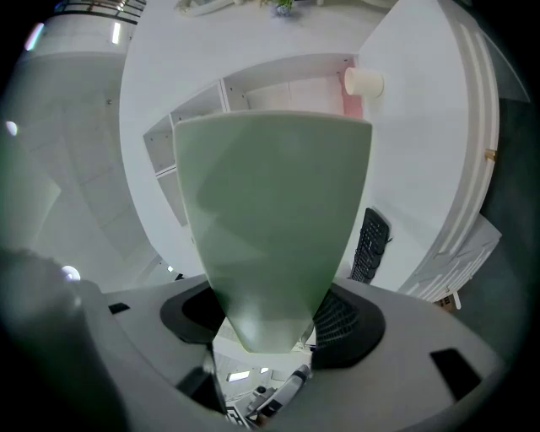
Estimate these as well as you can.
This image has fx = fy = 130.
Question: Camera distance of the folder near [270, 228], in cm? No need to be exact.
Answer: roughly 4 cm

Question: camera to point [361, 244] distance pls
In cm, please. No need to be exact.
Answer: roughly 46 cm

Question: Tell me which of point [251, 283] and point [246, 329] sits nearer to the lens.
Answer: point [251, 283]

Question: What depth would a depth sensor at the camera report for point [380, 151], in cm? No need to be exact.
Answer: roughly 30 cm

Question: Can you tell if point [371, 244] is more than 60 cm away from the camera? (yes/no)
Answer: no

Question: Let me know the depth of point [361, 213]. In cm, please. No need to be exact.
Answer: roughly 51 cm

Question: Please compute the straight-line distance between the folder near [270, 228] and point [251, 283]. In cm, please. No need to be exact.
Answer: roughly 3 cm

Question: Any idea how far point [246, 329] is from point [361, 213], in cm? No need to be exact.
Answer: roughly 61 cm

